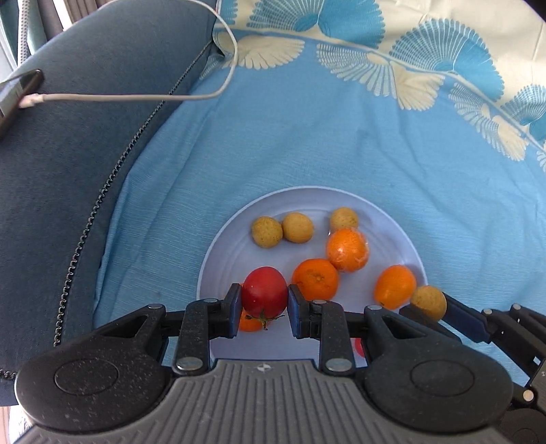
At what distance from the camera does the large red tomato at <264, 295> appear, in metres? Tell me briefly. The camera sees the large red tomato at <264, 295> at a depth of 0.131 m.
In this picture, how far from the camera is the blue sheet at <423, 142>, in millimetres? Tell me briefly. The camera sees the blue sheet at <423, 142> at a depth of 295 mm.
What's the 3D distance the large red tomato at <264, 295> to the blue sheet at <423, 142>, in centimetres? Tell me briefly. Straight-line distance, the large red tomato at <264, 295> to the blue sheet at <423, 142>: 31.8 cm.
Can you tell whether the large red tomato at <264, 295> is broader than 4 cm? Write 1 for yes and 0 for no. 0
